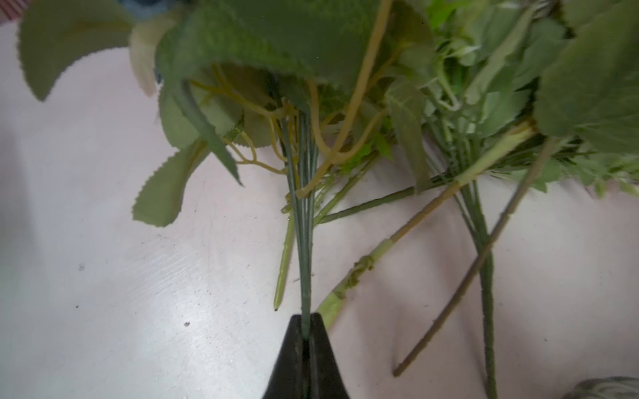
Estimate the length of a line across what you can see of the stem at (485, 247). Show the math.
Real span ≈ 16.6 cm
Edges: (401, 374), (557, 139)
Span in pixels = √((557 − 401)² + (374 − 139)²) = 282 px
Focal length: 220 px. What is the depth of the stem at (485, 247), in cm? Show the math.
Depth = focal length × real span / span in pixels = 220 × 16.6 / 282 = 13.0 cm
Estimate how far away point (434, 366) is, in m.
0.16
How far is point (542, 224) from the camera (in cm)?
19.2
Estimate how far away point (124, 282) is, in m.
0.17
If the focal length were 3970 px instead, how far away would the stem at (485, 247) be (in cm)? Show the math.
Depth = focal length × real span / span in pixels = 3970 × 16.6 / 282 = 233.7 cm
